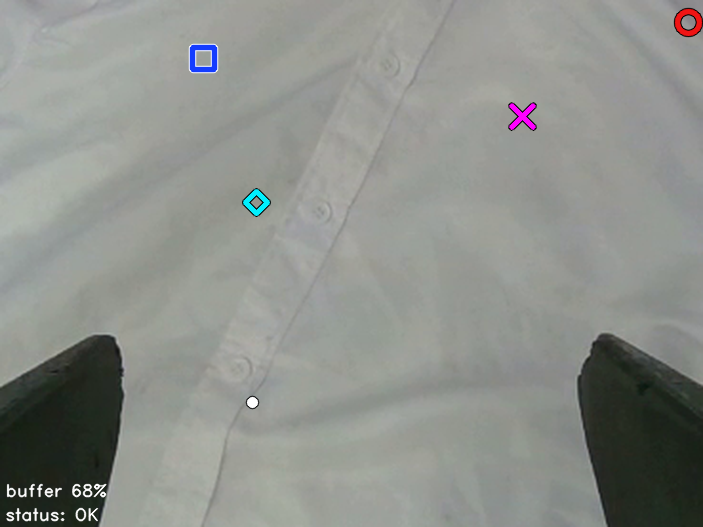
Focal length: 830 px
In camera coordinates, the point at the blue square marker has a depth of 44 cm.
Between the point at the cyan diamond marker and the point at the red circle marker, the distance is 22 cm.
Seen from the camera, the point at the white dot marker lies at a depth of 37 cm.
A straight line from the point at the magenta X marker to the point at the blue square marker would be 17 cm long.
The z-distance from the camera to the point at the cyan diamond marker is 40 cm.
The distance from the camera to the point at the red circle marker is 36 cm.
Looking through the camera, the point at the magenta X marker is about 38 cm away.
